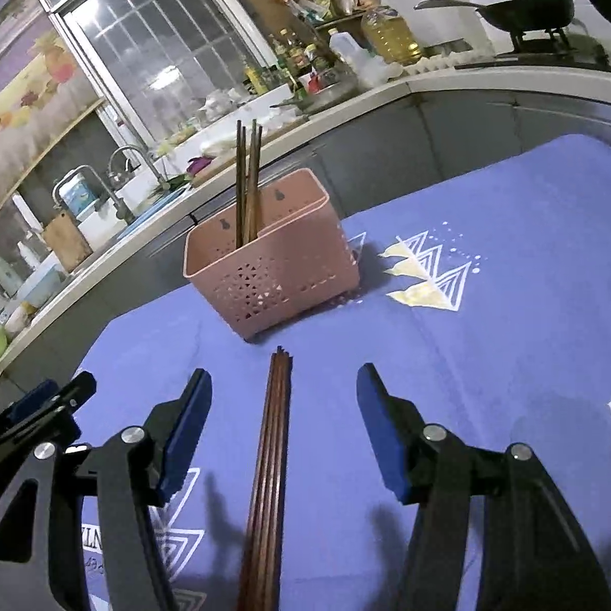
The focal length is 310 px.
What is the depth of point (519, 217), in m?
0.27
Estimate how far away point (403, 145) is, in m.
0.82
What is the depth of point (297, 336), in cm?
32.3
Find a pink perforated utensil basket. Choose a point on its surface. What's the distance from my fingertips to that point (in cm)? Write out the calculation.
Where the fingertips would meet: at (286, 383), depth ≈ 12.9 cm
Pink perforated utensil basket: at (299, 264), depth ≈ 30.7 cm
Forward = object depth − fingertip depth = 30.7 − 12.9 = 17.8 cm
Right of the fingertips ≈ 1.4 cm
Down from the fingertips ≈ -6.8 cm
Distance = √(forward² + right² + down²) = √(17.8² + 1.4² + (-6.8)²) = 19.1 cm
